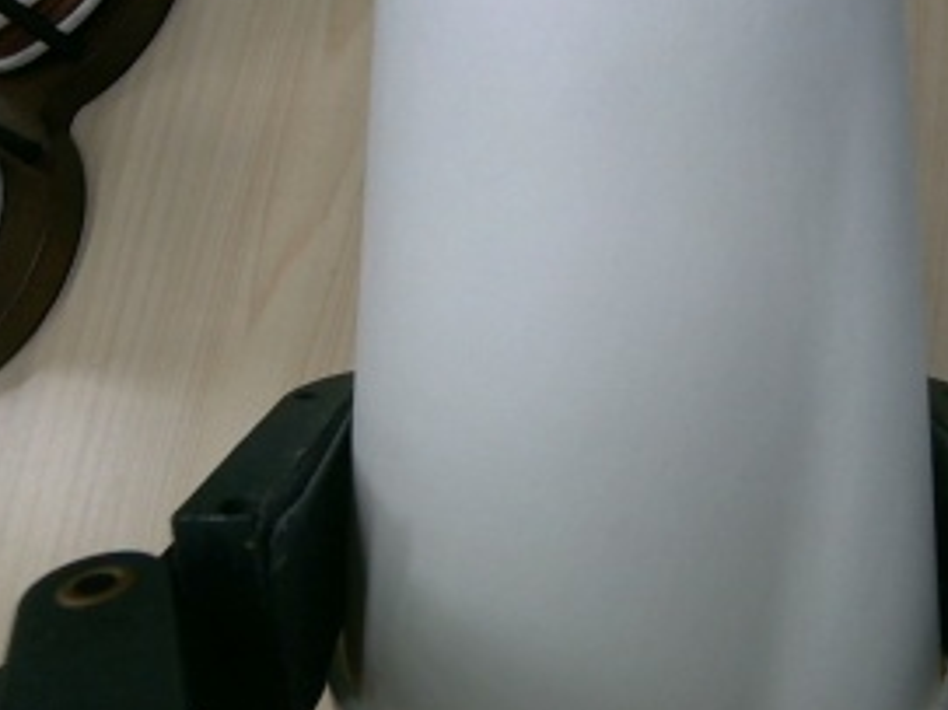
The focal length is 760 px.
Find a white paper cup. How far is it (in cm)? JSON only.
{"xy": [641, 327], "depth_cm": 5.9}
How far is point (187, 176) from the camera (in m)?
0.234
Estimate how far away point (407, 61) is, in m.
0.068
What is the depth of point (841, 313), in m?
0.062
